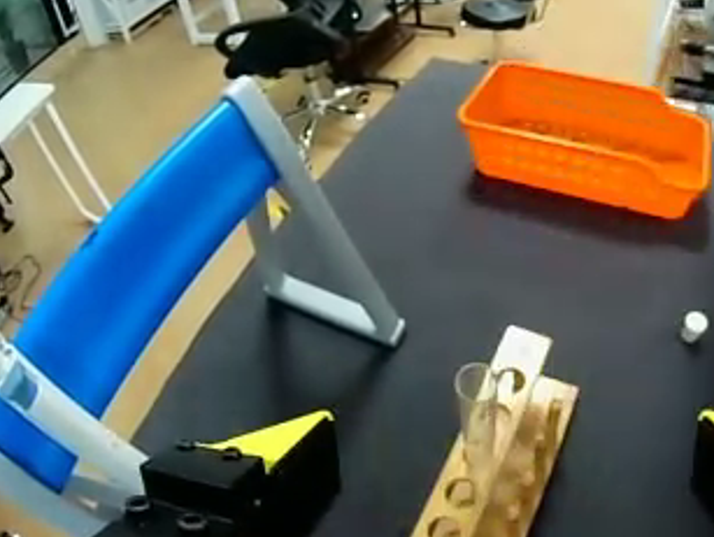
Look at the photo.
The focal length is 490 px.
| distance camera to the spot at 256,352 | 51.3 cm |
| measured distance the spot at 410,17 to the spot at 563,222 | 248.8 cm |
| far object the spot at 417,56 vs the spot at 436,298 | the spot at 417,56 |
